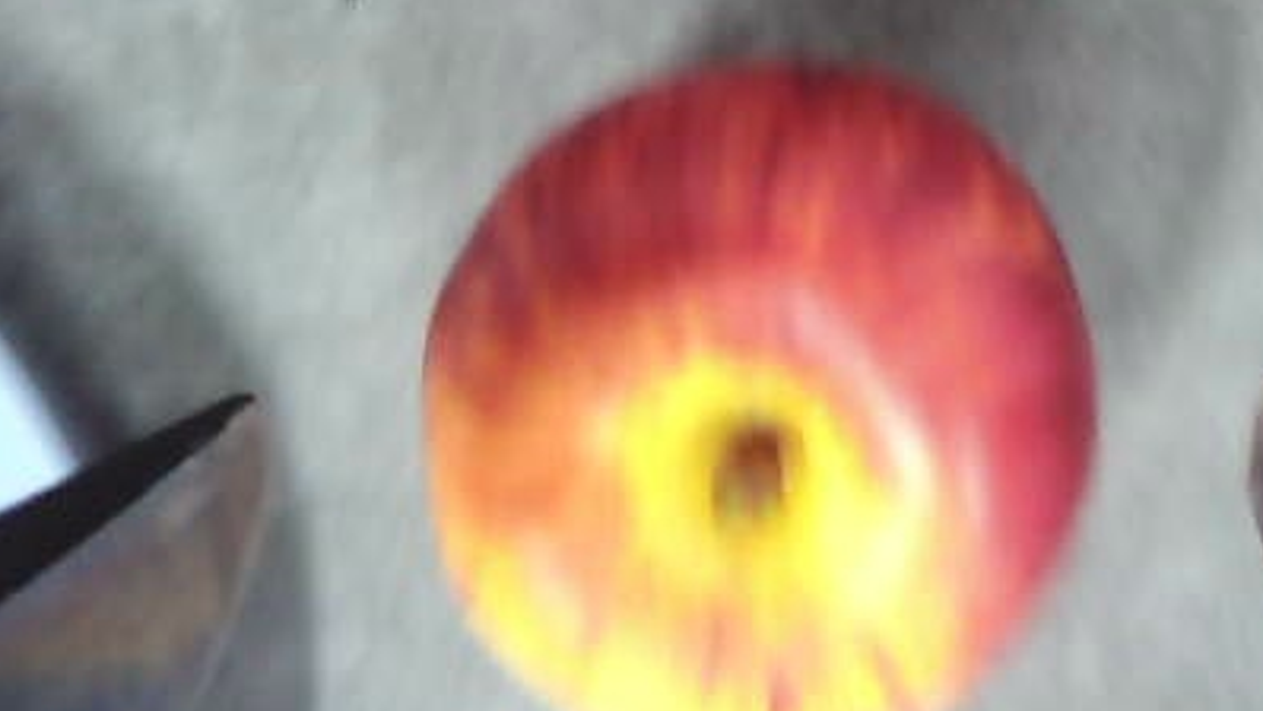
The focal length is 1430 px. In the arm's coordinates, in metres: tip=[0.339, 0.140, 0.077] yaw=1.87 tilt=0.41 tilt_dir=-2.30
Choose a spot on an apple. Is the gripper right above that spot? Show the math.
Apple: pixel (763, 401)
Spot straight below the gripper: (788, 421)
Error right in the picture ≈ -0.003 m
Error up in the picture ≈ 0.001 m
Picture right, in the arm's axes = (cos(yaw), sin(yaw)) = (cos(1.87), sin(1.87)) = (-0.295, 0.956)
Picture up, in the arm's axes = (-sin(yaw), cos(yaw)) = (-0.956, -0.295)
Move = error right × picture right + error up × picture up = -0.003 × (-0.295, 0.956) + 0.001 × (-0.956, -0.295) = (0.000, -0.003) m
Goal = tip + move = (0.339, 0.140) + (0.000, -0.003) = (0.339, 0.137) m
Distance to move = √(0.000² + (-0.003)²) = 0.003 m
Lined up (within 0.02 m)? 0.003 < 0.02, so yes
